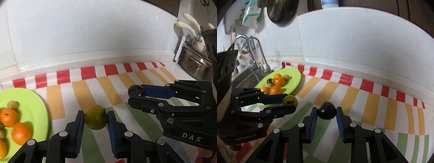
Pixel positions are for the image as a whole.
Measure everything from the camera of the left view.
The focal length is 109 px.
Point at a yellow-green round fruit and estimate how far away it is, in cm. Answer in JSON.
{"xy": [96, 119], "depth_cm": 11.6}
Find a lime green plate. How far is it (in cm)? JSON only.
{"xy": [33, 105], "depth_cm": 20.0}
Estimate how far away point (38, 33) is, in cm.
21.5
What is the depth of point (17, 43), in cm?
20.4
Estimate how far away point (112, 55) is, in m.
0.334
